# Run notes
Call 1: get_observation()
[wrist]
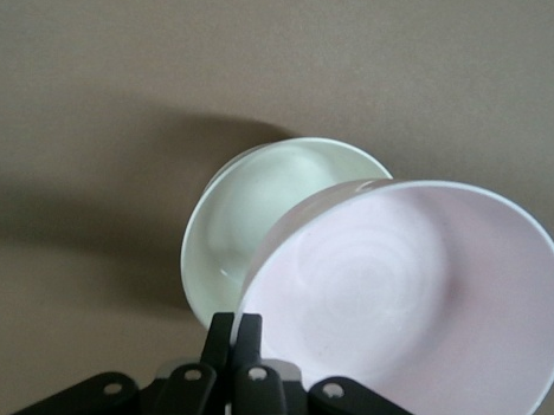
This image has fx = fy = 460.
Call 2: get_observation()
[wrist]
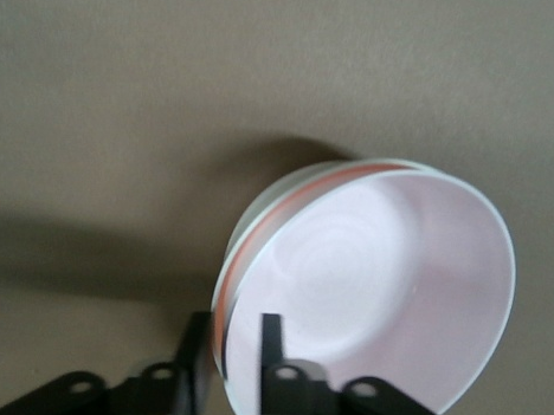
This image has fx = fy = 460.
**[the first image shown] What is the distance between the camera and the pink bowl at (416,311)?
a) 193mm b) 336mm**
a) 193mm

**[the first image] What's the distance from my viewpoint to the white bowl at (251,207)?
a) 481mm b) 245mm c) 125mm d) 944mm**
b) 245mm

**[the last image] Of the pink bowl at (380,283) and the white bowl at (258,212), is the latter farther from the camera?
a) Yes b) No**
b) No

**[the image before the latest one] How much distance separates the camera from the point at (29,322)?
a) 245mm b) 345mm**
a) 245mm

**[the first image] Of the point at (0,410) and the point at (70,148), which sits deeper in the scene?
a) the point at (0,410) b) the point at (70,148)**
a) the point at (0,410)

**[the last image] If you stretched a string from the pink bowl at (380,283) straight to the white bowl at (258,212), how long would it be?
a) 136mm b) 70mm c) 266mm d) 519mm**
b) 70mm

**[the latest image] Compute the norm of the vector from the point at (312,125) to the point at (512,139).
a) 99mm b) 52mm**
a) 99mm

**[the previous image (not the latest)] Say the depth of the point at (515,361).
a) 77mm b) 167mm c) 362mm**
b) 167mm

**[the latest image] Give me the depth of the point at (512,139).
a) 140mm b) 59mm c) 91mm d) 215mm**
d) 215mm

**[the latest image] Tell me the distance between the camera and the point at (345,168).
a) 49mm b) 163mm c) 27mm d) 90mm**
b) 163mm

